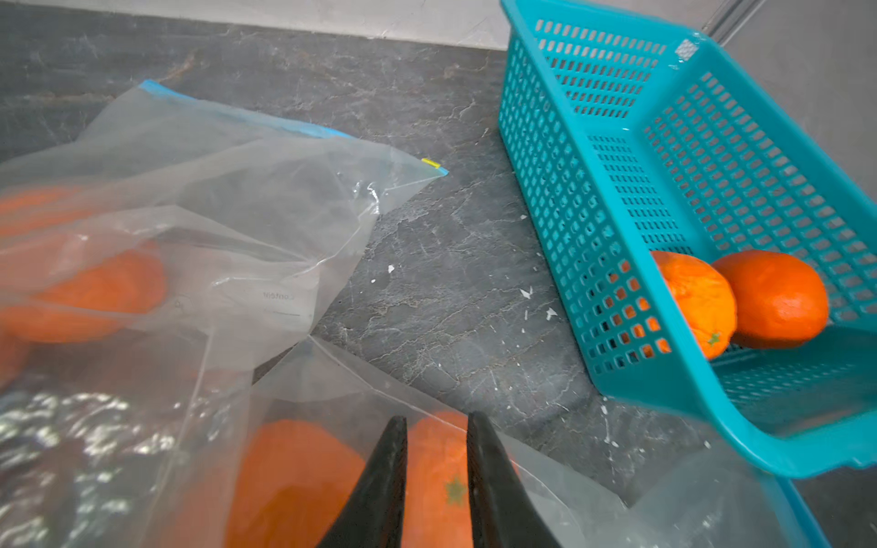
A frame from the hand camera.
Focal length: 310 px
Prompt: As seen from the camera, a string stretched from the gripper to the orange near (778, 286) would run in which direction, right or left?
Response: right

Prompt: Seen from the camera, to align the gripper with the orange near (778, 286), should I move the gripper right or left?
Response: right

